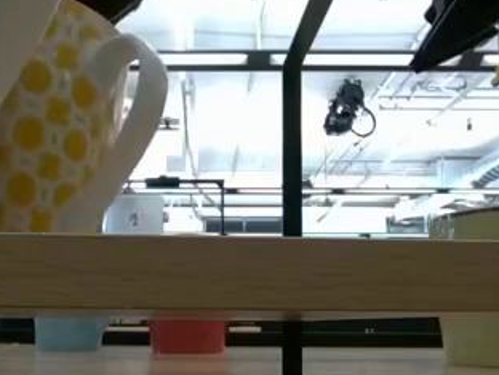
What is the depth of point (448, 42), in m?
0.372
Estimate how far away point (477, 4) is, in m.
0.363
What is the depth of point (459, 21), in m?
0.367
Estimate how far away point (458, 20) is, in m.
0.367
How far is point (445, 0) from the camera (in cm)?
41.5
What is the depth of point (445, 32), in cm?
37.1
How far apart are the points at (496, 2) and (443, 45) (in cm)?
4.2
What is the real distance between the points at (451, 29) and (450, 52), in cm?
4.4
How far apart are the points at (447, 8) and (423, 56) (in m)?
0.044
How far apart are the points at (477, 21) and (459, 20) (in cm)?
1.2
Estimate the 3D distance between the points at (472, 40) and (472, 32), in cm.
5.2
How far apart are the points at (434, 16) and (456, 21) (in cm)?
12.6
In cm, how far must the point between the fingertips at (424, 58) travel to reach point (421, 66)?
1.6
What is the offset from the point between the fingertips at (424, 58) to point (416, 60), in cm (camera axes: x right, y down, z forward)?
0.0, -0.5, 1.5
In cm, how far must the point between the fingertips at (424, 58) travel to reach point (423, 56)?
1.7
